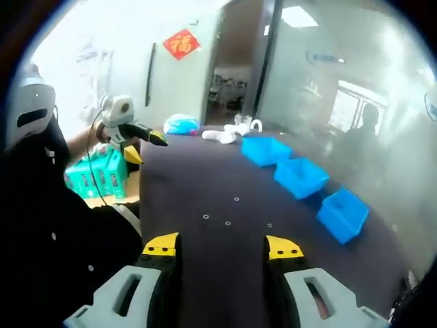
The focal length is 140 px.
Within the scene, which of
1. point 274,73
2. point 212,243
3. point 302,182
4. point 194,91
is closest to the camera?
point 212,243

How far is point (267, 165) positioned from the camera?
0.465 meters

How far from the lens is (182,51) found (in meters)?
1.164

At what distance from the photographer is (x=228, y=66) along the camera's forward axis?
118.7 cm

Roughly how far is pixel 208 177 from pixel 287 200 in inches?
8.00

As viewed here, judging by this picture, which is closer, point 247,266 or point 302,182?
point 247,266

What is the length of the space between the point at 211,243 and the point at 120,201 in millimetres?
1267

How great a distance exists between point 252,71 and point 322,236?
97.0 centimetres

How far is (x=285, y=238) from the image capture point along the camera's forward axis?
23.1cm

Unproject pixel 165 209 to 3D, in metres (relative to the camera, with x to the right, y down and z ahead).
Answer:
(-0.111, 0.075, 0.245)

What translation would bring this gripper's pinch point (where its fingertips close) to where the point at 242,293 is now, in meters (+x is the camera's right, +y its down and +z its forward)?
(0.011, 0.112, 0.013)

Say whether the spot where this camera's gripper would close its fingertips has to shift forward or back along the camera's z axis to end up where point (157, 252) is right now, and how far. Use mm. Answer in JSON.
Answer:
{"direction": "back", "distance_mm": 54}

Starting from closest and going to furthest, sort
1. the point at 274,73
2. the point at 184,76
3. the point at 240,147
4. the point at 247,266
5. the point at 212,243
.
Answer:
the point at 247,266
the point at 212,243
the point at 240,147
the point at 274,73
the point at 184,76

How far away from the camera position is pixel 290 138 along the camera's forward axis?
720 mm

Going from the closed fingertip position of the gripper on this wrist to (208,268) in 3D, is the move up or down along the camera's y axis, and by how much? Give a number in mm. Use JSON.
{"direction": "down", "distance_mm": 85}

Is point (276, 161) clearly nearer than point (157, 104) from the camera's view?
Yes

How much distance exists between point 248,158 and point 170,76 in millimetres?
1474

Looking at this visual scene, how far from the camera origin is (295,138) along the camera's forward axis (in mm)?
697

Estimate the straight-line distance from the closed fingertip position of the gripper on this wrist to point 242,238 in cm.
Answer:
11.5

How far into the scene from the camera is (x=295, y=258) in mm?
66

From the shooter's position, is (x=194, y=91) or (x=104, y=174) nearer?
(x=104, y=174)

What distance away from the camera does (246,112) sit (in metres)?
0.930

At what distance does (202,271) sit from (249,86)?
99.5cm

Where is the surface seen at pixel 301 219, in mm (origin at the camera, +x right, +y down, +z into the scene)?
(166, 113, 277)

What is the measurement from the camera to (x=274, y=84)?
0.735 metres

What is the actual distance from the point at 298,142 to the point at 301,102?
8.31 inches

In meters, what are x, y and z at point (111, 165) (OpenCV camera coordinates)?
(-0.964, -0.026, 0.945)
